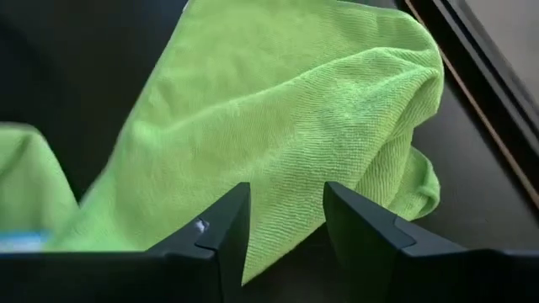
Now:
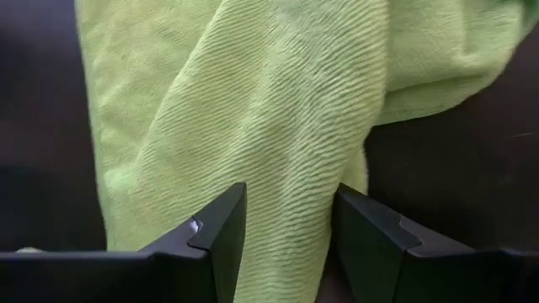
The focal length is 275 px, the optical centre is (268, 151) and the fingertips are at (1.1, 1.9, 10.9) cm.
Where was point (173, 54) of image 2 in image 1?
[235, 81]
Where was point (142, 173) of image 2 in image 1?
[168, 144]
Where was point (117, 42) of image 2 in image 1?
[202, 42]
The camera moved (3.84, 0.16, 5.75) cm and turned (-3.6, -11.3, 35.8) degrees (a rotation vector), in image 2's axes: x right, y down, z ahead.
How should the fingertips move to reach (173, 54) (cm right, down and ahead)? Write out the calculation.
In image 1: (235, 81)
Lens distortion: small
With the camera's turn undone = (235, 81) rotated by (3.6, 11.3, -35.8) degrees = (246, 81)
Parallax in x = 246 - 173 = 73 px
Pixels from centre = 246 - 268 = -22 px
Depth = (focal length * move right - pixels from centre * move ahead) / parallax = (275 * 3.84 - (-22) * 5.75) / 73 = (1056 - (-126.5)) / 73 = 1182.5 / 73 = 16.2 cm
Right of the camera = (x - centre x) * depth / focal length = (173 - 268) * 16.2 / 275 = -5.6 cm
Down from the camera = (y - centre y) * depth / focal length = (54 - 151) * 16.2 / 275 = -5.7 cm
From the fingertips = (right, down, depth) - fingertips = (-5.6, -5.7, 16.2) - (1.1, 1.9, 10.9) = (-6.7, -7.6, 5.3) cm
Would closing now pinch that exact spot? no
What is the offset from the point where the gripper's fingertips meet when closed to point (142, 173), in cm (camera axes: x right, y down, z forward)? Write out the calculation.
In image 1: (168, 144)
Lens distortion: small
With the camera's turn undone = (168, 144) rotated by (3.6, 11.3, -35.8) degrees = (232, 169)
Parallax in x = 232 - 142 = 90 px
Pixels from centre = 232 - 268 = -36 px
Depth = (focal length * move right - pixels from centre * move ahead) / parallax = (275 * 3.84 - (-36) * 5.75) / 90 = (1056 - (-207)) / 90 = 1263 / 90 = 14.0 cm
Right of the camera = (x - centre x) * depth / focal length = (142 - 268) * 14.0 / 275 = -6.4 cm
Down from the camera = (y - centre y) * depth / focal length = (173 - 151) * 14.0 / 275 = 1.1 cm
From the fingertips = (right, down, depth) - fingertips = (-6.4, 1.1, 14.0) - (1.1, 1.9, 10.9) = (-7.5, -0.8, 3.1) cm
Would closing now pinch that exact spot? no
